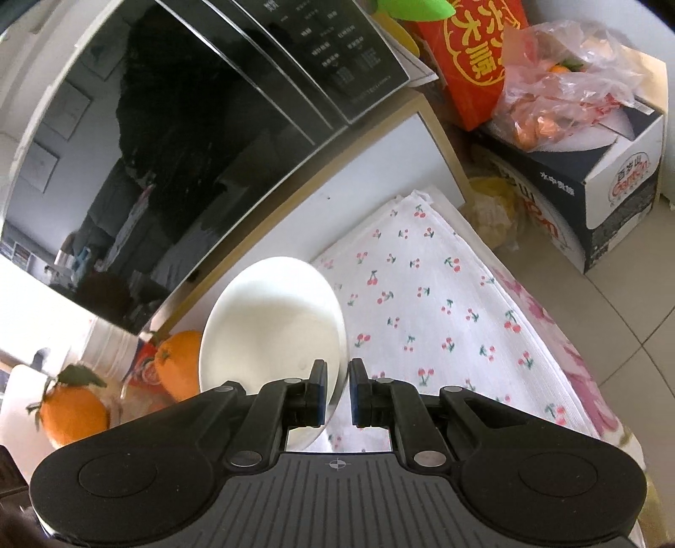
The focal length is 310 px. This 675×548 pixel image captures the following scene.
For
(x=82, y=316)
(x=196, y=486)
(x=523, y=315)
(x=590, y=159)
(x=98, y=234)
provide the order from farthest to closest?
(x=82, y=316) > (x=590, y=159) > (x=98, y=234) > (x=523, y=315) > (x=196, y=486)

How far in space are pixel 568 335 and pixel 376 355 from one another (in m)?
0.393

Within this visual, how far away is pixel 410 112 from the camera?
31.1 cm

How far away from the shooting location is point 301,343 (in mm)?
170

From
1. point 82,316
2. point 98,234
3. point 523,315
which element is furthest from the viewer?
point 82,316

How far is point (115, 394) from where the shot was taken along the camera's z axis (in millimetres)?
338

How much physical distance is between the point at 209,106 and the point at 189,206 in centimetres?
10.3

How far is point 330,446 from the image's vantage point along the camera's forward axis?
26.6 cm

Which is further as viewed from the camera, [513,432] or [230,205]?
[230,205]

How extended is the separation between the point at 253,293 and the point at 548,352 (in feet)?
0.673

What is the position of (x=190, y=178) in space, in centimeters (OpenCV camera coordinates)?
(-14.2, -10.8, 26.4)

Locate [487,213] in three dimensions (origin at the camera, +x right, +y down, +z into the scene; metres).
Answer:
(0.269, -0.143, 0.516)

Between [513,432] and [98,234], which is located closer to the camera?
[513,432]

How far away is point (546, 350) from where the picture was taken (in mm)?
190

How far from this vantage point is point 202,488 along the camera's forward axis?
0.045 m

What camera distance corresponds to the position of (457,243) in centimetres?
27.8

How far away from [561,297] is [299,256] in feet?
1.519

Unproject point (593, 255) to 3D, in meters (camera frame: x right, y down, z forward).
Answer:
(0.443, -0.064, 0.413)

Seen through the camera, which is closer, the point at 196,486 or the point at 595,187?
the point at 196,486

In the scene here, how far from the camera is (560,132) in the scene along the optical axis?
0.318m

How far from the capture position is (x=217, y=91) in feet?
0.715

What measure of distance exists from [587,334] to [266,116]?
0.568 meters

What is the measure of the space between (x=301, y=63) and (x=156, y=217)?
203 mm
